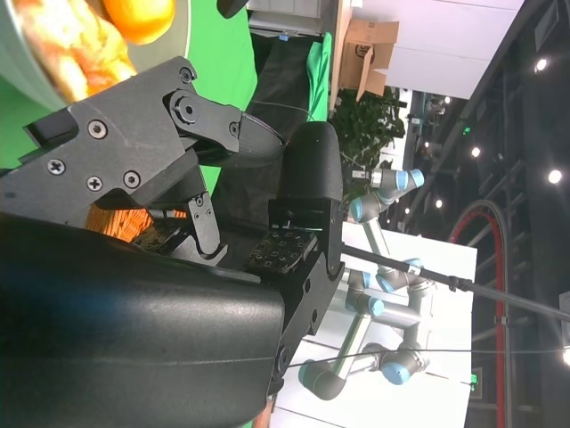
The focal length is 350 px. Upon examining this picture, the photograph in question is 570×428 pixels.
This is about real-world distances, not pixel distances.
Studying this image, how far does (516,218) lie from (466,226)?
2.964 feet

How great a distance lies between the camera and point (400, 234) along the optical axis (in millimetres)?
2017

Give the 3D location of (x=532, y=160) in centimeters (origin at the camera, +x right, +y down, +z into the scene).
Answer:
(249.0, -54.7, 351.5)

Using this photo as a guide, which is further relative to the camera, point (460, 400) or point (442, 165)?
point (442, 165)

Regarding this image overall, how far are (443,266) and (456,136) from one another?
3.599 meters

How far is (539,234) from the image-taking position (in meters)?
3.174

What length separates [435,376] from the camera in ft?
5.628

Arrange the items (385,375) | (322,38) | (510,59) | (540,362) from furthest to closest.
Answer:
(510,59) → (540,362) → (385,375) → (322,38)

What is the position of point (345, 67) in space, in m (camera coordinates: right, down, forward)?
(0.353, -0.931, 2.199)

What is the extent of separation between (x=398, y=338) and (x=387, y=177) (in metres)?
0.849

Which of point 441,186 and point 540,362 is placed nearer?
point 540,362

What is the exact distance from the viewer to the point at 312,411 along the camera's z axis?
5.574 ft

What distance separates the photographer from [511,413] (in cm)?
294.0

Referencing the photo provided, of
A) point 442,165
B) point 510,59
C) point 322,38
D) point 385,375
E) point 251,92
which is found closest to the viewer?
point 251,92

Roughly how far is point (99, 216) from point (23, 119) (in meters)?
0.095

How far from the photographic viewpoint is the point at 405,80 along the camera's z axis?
99.06 inches

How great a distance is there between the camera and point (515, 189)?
150.36 inches

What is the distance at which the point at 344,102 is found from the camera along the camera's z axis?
4004 mm

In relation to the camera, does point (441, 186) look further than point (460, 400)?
Yes

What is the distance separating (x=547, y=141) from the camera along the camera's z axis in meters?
3.339

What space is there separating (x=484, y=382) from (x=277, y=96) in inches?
142.11

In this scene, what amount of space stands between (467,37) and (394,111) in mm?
2127

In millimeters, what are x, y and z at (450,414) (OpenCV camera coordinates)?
(778, 973, 1657)
